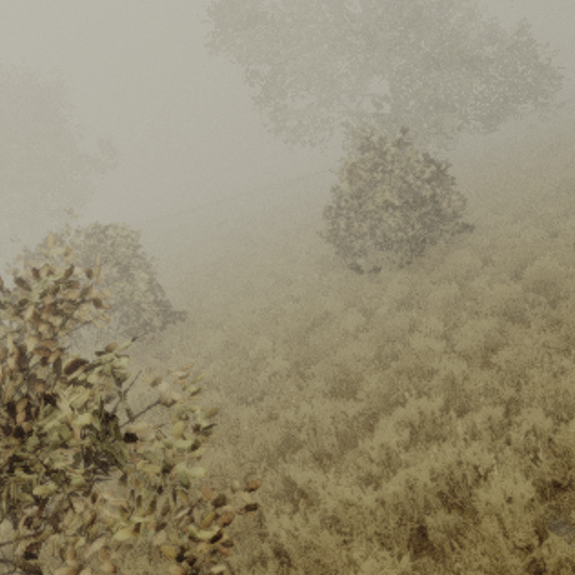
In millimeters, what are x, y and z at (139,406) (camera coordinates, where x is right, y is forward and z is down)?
(-2628, 10497, 1954)

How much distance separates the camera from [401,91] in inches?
918

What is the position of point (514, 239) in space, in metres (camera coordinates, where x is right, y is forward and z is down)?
(5.06, 13.81, -1.24)

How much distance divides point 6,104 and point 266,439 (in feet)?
96.2

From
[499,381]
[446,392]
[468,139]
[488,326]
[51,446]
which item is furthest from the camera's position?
[468,139]

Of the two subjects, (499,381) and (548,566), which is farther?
(499,381)

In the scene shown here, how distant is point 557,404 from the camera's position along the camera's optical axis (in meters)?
7.36

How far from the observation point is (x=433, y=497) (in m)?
6.26

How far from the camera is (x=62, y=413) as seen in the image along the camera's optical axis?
14.0 ft

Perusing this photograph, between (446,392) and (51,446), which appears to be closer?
(51,446)

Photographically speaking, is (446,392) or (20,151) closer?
(446,392)

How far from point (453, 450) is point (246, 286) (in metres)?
11.0

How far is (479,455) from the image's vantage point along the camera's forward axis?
661cm

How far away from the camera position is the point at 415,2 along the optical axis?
21.4m

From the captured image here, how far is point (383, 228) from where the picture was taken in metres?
14.5

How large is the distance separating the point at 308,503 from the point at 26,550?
3.37 meters

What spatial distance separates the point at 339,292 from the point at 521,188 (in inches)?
333

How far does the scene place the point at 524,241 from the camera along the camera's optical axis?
13.7 meters

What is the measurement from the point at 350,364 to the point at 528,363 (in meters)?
2.48

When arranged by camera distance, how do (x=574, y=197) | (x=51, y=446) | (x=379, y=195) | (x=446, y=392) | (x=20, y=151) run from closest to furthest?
(x=51, y=446) < (x=446, y=392) < (x=379, y=195) < (x=574, y=197) < (x=20, y=151)

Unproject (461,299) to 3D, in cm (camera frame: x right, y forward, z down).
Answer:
(321, 1163, 8)

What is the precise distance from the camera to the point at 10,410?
172 inches

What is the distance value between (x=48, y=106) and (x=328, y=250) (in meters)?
18.8
